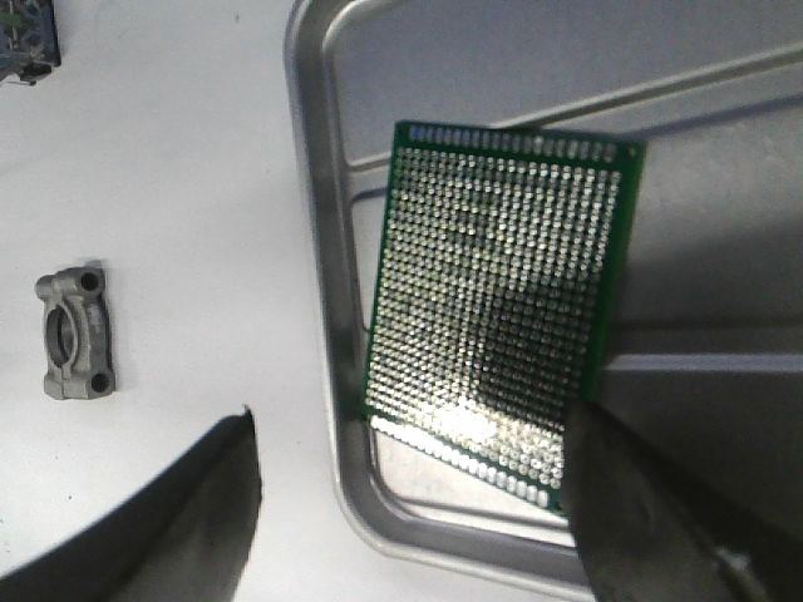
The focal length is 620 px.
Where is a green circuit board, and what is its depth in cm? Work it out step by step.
Location: (506, 235)
Opposite edges: (459, 466), (522, 130)
Size in pixels = √((522 − 459)² + (466 − 130)²) = 342 px
True size ≈ 7.9 cm
Distance = focal length × true size ÷ size in pixels = 620 × 7.9 ÷ 342 = 14.3 cm
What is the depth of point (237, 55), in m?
0.190
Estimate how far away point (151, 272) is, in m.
0.229
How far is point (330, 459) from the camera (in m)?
0.165
